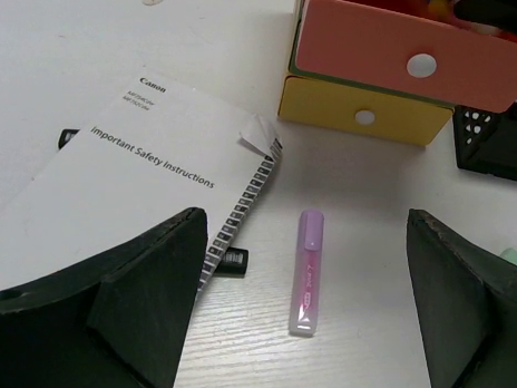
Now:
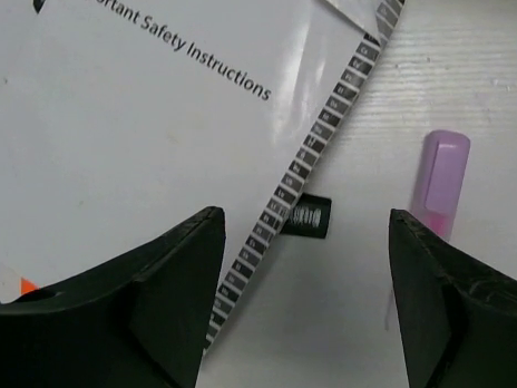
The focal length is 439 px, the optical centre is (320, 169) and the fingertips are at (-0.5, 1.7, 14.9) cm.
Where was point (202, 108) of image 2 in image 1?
[171, 194]
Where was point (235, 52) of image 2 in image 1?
[193, 165]
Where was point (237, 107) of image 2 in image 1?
[192, 192]
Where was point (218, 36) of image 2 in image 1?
[183, 158]
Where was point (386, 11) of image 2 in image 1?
[274, 149]
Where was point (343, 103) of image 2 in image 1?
[255, 188]
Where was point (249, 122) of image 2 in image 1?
[199, 199]
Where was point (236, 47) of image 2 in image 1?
[193, 163]
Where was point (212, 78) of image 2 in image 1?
[177, 178]
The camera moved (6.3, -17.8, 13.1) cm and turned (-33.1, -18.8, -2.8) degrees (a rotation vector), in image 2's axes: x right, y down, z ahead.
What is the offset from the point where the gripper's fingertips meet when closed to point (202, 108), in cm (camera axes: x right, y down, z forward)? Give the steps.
Same point in image 1: (171, 194)
Lens distortion: small
With the camera's turn undone = (171, 194) rotated by (33.1, 18.8, 2.8) degrees = (320, -83)
Disparity in y = -83 − 108 = -191 px
Pixels from centre = -83 − 169 = -252 px
Depth = (focal length × move down − pixels from centre × move ahead) ÷ disparity = (439 × (-17.8) − (-252) × 13.1) ÷ (-191) = (-7814.2 − (-3301.2)) ÷ (-191) = -4513 ÷ (-191) = 23.6 cm
Right of the camera = (x − centre x) × depth ÷ focal length = (202 − 320) × 23.6 ÷ 439 = -6.3 cm
Down from the camera = (y − centre y) × depth ÷ focal length = (108 − 169) × 23.6 ÷ 439 = -3.3 cm
Offset = (right, down, depth) − fingertips = (-6.3, -3.3, 23.6) − (-0.5, 1.7, 14.9) = (-5.8, -5.0, 8.7) cm
Between the fingers? no
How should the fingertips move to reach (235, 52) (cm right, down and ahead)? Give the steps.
Same point in image 1: (193, 165)
Lens distortion: small
With the camera's turn undone = (193, 165) rotated by (33.1, 18.8, 2.8) degrees = (342, -122)
Disparity in y = -122 − 52 = -174 px
Pixels from centre = -122 − 169 = -291 px
Depth = (focal length × move down − pixels from centre × move ahead) ÷ disparity = (439 × (-17.8) − (-291) × 13.1) ÷ (-174) = (-7814.2 − (-3812.1)) ÷ (-174) = -4002.1 ÷ (-174) = 23.0 cm
Right of the camera = (x − centre x) × depth ÷ focal length = (235 − 320) × 23.0 ÷ 439 = -4.5 cm
Down from the camera = (y − centre y) × depth ÷ focal length = (52 − 169) × 23.0 ÷ 439 = -6.1 cm
Offset = (right, down, depth) − fingertips = (-4.5, -6.1, 23.0) − (-0.5, 1.7, 14.9) = (-4.0, -7.8, 8.1) cm
Between the fingers? no
